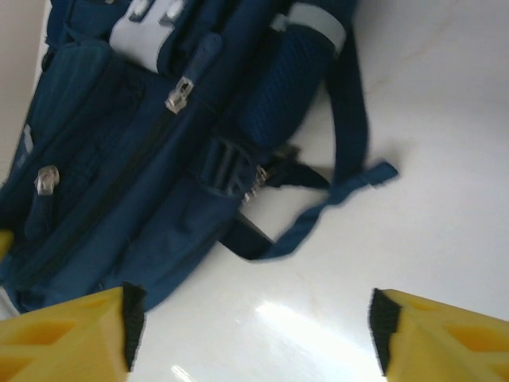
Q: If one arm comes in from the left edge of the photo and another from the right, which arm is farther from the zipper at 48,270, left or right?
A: right
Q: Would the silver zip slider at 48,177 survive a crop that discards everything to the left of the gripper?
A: no
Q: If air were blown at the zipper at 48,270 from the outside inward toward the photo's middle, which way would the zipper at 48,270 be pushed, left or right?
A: right
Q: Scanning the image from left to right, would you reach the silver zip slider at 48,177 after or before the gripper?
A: before
